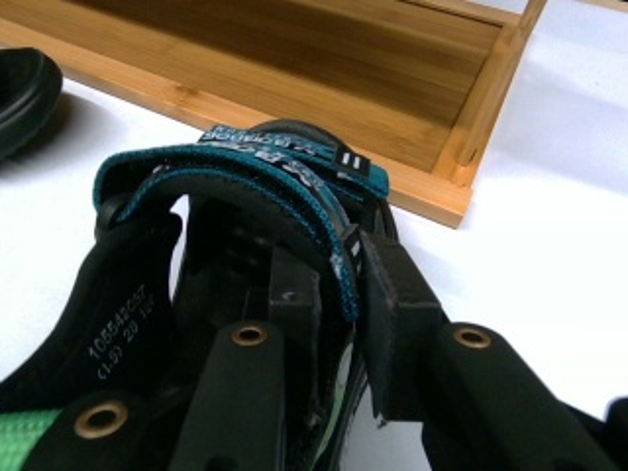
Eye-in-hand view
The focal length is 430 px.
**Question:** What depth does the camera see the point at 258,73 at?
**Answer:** Around 0.263 m.

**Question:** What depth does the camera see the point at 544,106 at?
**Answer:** Around 0.269 m.

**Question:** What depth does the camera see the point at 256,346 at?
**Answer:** Around 0.066 m.

